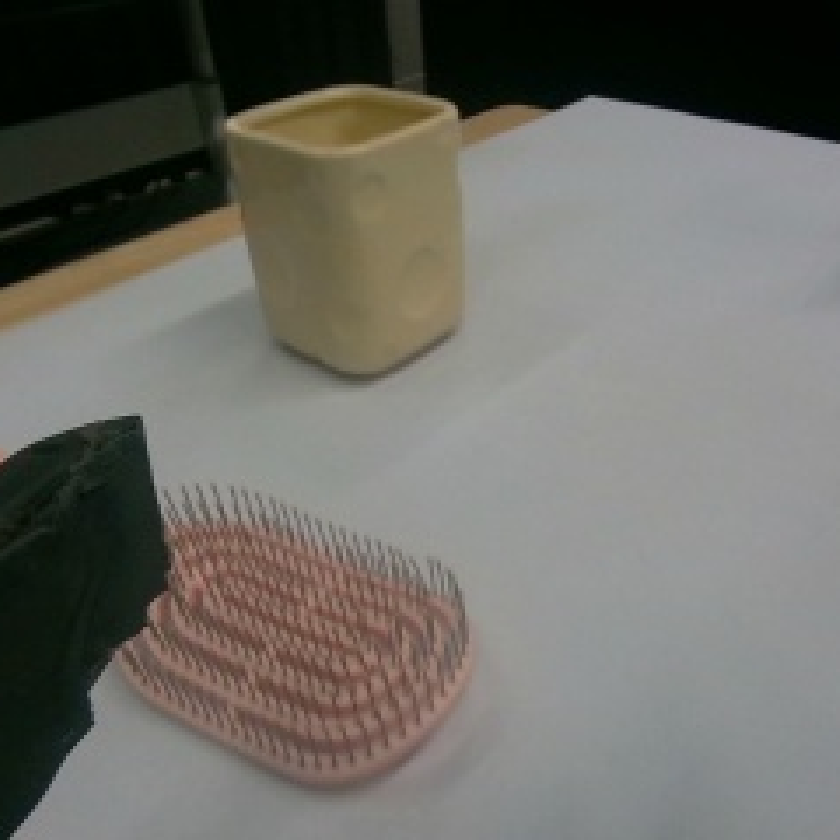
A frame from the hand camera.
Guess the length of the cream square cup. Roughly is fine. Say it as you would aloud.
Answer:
one hundred forty millimetres
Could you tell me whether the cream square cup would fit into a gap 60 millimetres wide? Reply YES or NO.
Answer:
NO
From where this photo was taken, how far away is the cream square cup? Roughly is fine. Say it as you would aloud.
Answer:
two hundred ninety-one millimetres
